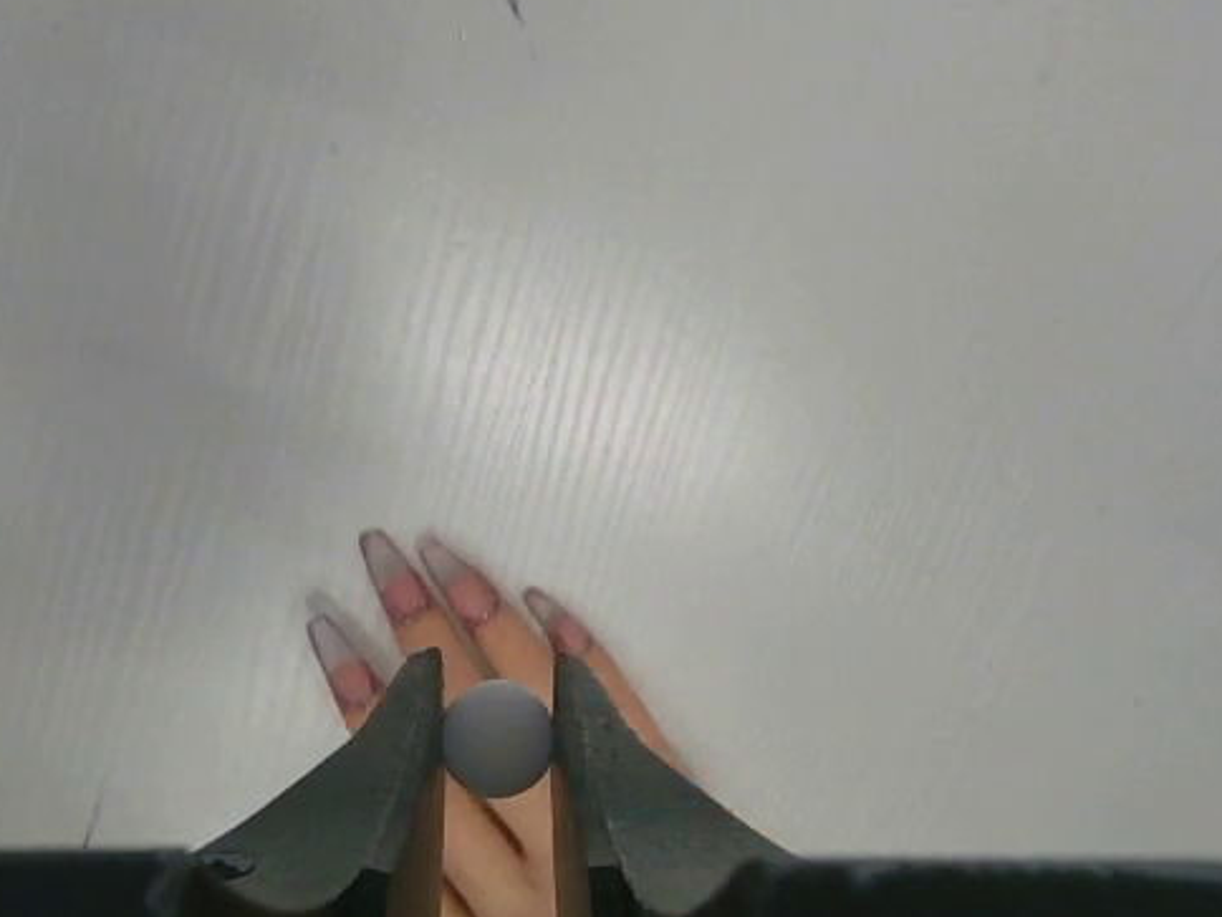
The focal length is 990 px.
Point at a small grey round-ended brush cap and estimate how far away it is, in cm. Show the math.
Pixel: (498, 723)
Edge pixels: (497, 680), (497, 797)
Size in pixels = 797 - 680 = 117 px
True size: about 1.4 cm
Depth = focal length * true size / size in pixels = 990 * 1.4 / 117 = 11.8 cm
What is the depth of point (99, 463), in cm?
22.4
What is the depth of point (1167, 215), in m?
0.254
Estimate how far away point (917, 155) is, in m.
0.236
